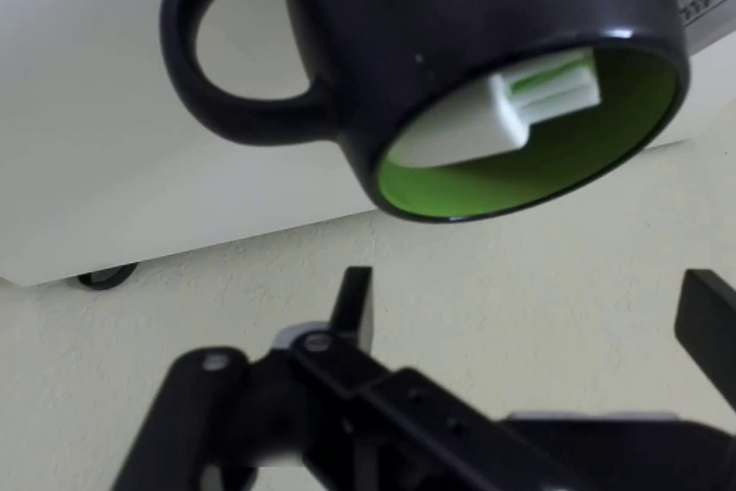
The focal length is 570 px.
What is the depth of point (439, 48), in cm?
12.0
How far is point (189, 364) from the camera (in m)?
0.106
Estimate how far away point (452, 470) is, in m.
0.076
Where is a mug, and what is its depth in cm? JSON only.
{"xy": [418, 16], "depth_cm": 12.4}
